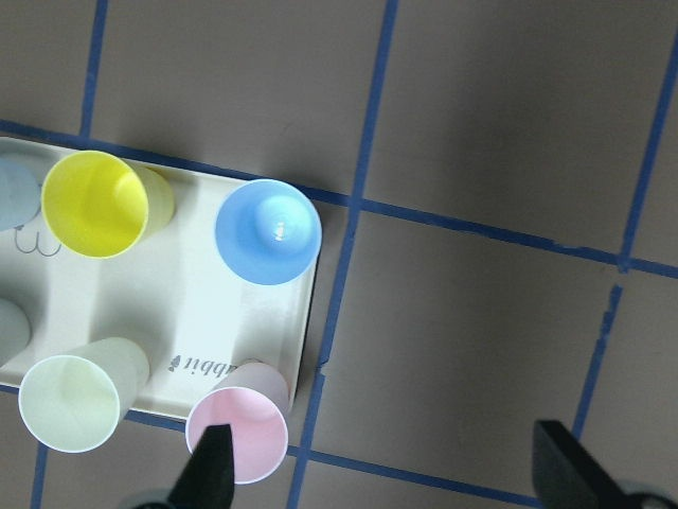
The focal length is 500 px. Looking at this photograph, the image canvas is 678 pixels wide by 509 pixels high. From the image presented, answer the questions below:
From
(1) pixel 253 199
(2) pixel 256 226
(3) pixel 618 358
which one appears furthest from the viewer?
(3) pixel 618 358

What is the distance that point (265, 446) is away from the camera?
0.389 m

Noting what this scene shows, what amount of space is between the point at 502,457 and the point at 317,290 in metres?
0.234

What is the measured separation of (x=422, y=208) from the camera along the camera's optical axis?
16.92 inches

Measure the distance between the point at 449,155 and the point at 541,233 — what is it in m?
0.106

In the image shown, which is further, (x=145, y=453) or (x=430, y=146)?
(x=145, y=453)

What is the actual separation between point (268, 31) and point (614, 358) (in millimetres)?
416

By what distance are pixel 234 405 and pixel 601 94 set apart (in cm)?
40.1

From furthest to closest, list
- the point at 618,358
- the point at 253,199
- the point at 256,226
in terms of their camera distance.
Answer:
the point at 618,358 > the point at 256,226 > the point at 253,199

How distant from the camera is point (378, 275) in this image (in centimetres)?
43.9

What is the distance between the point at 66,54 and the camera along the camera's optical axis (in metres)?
0.414

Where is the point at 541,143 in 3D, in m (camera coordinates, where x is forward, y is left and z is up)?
(0.420, -0.165, 0.094)

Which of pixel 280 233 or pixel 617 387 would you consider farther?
pixel 617 387

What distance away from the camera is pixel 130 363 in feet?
1.314

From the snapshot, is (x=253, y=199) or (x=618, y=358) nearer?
(x=253, y=199)

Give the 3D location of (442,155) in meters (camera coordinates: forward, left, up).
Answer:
(0.423, -0.081, 0.084)

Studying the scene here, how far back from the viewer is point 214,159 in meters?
0.424

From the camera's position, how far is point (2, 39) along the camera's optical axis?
413 mm

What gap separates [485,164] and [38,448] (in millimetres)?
483

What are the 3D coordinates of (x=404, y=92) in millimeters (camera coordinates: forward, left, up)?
(416, -48, 135)

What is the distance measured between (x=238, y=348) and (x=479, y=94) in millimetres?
302

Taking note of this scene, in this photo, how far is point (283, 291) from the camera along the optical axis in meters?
0.434

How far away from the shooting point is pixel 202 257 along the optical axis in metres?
0.430
